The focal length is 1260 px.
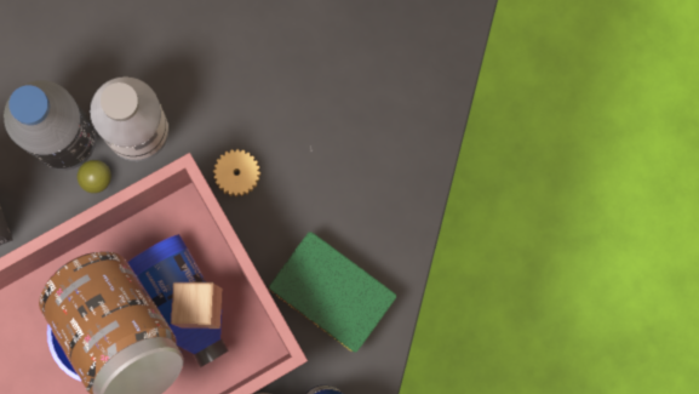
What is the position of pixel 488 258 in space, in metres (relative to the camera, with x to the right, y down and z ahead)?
(0.201, 0.089, 1.825)

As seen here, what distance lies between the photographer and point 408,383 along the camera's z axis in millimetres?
1799

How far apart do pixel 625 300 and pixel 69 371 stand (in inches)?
39.18

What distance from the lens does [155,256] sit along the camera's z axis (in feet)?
3.645

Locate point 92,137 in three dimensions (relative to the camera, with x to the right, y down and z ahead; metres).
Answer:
(-0.235, -0.054, 1.148)

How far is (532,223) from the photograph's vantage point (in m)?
1.834

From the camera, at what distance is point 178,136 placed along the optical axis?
1181 millimetres

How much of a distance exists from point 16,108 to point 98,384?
0.225 metres

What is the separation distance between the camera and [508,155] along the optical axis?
1.842 m

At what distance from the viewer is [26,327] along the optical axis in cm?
115.0

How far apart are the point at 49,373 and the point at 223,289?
17.5cm

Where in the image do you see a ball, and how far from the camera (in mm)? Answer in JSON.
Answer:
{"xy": [93, 176], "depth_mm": 1140}

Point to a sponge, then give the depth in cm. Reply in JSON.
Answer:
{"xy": [332, 292], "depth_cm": 114.2}

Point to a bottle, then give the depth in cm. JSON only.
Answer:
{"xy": [50, 125], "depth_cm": 101.5}

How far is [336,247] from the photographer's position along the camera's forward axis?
118.2 cm

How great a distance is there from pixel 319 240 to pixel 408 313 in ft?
0.372

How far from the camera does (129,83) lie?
105.4cm
